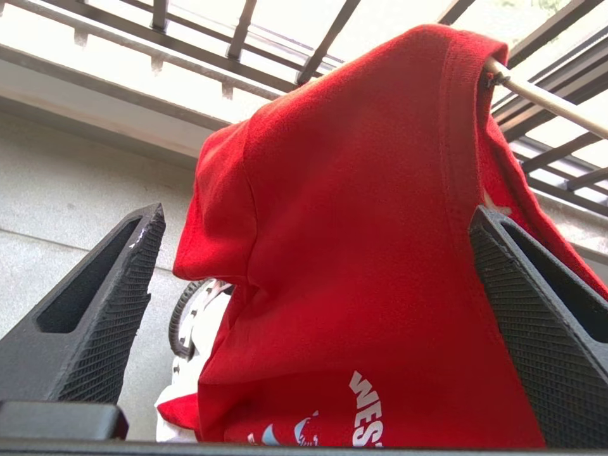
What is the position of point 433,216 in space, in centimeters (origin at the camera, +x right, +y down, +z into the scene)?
(4.3, -0.4, 14.1)

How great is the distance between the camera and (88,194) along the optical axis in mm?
809

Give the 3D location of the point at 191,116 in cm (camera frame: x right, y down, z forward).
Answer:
(-18.8, -18.6, 68.4)

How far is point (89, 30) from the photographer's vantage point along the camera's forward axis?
2.072 feet

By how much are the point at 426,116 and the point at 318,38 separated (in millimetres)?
651

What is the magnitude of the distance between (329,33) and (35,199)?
630 mm

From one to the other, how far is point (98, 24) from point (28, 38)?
104 mm

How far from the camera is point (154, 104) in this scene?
2.156ft

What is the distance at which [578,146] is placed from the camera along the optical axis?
803mm

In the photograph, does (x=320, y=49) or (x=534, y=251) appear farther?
(x=320, y=49)

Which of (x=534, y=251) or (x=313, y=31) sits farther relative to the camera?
(x=313, y=31)

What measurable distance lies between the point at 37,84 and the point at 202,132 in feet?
0.921

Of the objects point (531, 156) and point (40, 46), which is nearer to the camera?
point (40, 46)

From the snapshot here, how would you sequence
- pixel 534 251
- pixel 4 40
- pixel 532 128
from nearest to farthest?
pixel 534 251
pixel 4 40
pixel 532 128

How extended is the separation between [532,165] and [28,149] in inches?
40.36

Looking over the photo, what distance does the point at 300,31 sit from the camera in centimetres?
71.4

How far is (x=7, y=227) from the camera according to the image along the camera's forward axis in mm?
753

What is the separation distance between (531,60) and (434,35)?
29.41 inches

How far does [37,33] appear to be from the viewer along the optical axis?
601 millimetres

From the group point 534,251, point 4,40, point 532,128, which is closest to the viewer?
point 534,251

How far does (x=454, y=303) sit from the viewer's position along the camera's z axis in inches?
5.51

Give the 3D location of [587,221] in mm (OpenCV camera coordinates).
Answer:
(712, -16, 1071)

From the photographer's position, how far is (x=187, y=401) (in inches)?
20.66
